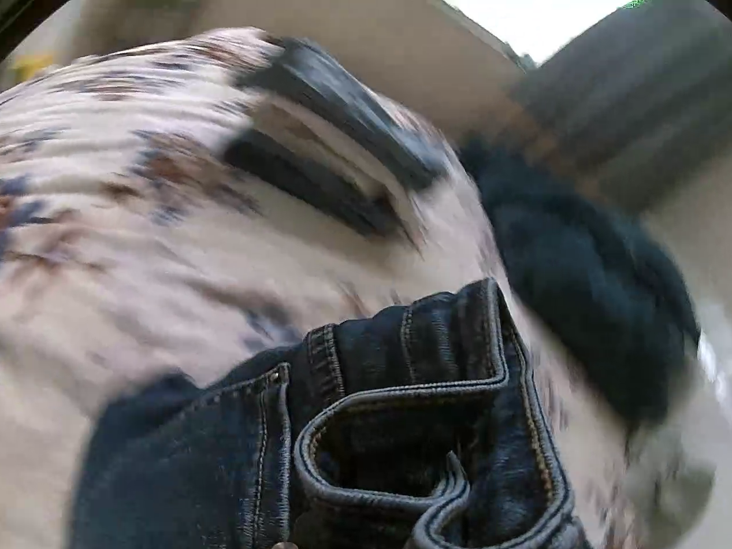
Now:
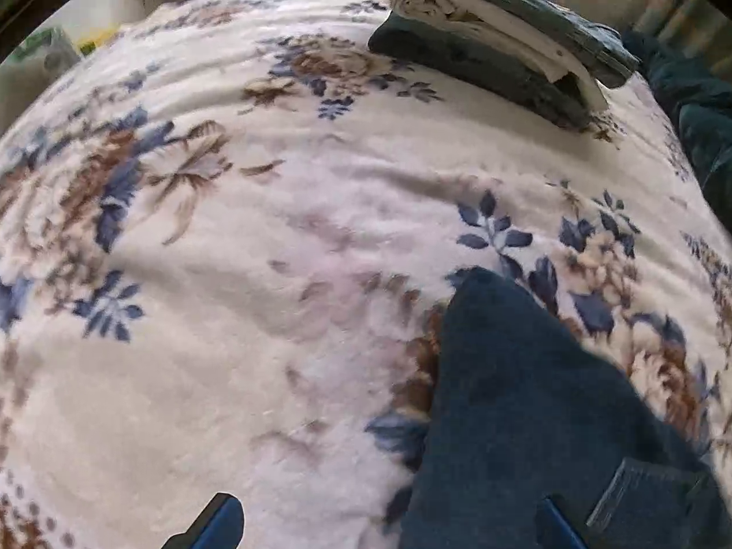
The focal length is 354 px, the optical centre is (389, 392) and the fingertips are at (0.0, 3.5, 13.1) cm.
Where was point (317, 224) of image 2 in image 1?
[131, 324]
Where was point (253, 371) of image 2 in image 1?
[68, 449]
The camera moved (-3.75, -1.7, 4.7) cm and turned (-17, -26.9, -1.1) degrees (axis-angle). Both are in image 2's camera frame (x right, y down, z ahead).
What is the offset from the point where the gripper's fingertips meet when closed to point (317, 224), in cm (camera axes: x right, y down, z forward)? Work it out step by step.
Match in image 1: (131, 324)
Lens distortion: too large to triangulate
Depth ~ 22.1 cm
Right of the camera ~ -5.0 cm
Down from the camera ~ -11.6 cm
From the fingertips = (right, down, depth) - fingertips = (-5.0, -11.6, 22.1) - (0.0, 3.5, 13.1) = (-5.0, -15.1, 9.0) cm
If I closed now, would that point be between the fingertips? no
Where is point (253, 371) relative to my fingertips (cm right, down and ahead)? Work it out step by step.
Match in image 1: (68, 449)
Lens distortion: too large to triangulate
Depth ~ 19.5 cm
Right of the camera ~ -7.9 cm
Down from the camera ~ -1.2 cm
From the fingertips = (right, down, depth) - fingertips = (-7.9, -1.2, 19.5) - (0.0, 3.5, 13.1) = (-7.9, -4.7, 6.4) cm
If I closed now, would that point be between the fingertips? no
